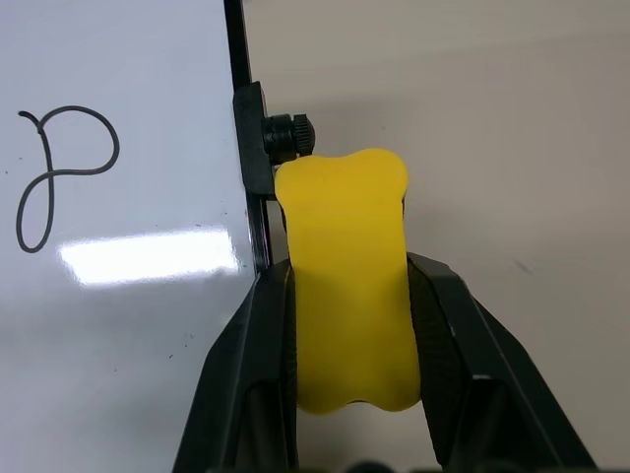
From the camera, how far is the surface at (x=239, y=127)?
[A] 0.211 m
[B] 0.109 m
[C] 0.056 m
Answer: B
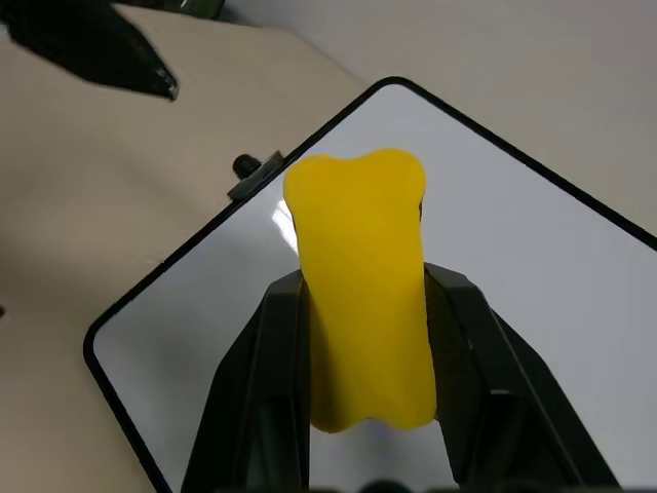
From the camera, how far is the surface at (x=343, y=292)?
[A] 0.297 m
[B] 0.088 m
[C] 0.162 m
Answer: B
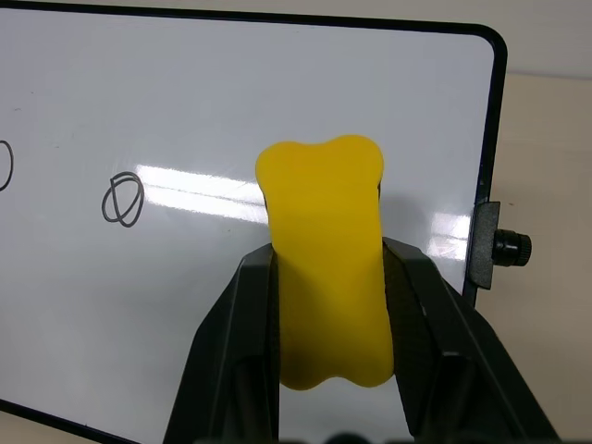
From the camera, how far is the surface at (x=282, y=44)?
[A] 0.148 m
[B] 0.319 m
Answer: A
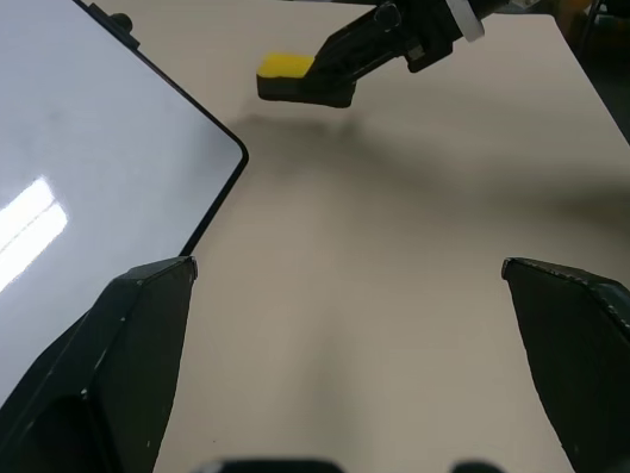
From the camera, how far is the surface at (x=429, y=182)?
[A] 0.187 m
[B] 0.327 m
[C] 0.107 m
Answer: B
